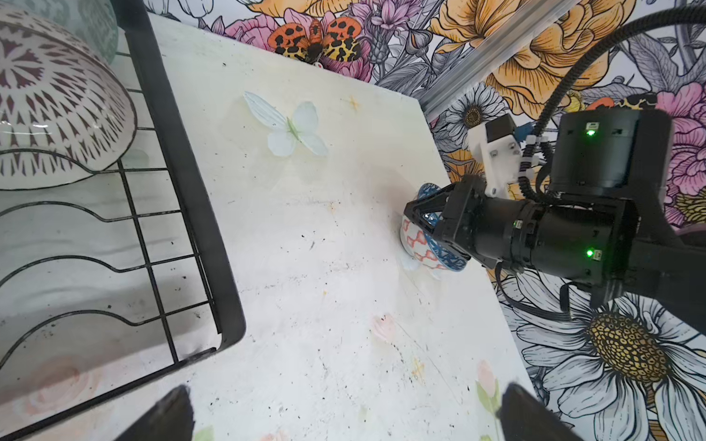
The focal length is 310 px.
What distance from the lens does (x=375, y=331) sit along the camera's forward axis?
0.358 m

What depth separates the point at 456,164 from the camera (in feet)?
2.262

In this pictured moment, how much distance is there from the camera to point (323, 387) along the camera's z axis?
294 millimetres

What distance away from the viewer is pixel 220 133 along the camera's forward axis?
33.0cm

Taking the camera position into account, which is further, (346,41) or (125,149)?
(346,41)

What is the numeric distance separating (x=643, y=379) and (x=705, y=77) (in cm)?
41.1

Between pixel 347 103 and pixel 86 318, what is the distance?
409 millimetres

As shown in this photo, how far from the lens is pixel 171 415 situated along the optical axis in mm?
80

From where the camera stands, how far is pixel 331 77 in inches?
19.35

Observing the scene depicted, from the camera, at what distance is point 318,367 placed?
29.9 cm

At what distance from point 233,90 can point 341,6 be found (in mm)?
190

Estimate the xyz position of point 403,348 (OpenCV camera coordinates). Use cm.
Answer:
(6.0, 14.4, 37.5)

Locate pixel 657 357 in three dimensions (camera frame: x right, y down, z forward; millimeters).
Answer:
(454, 192, 471)

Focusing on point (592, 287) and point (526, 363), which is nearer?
point (592, 287)

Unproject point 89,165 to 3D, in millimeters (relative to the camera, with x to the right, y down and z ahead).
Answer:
(-189, -36, 224)

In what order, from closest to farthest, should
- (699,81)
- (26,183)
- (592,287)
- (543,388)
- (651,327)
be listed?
(26,183)
(592,287)
(699,81)
(651,327)
(543,388)

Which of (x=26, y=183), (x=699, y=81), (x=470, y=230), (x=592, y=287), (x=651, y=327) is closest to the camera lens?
(x=26, y=183)

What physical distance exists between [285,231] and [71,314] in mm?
181

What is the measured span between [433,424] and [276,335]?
216 mm

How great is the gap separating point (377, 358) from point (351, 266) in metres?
0.100

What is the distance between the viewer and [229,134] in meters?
0.337

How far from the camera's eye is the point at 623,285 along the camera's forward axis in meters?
0.218
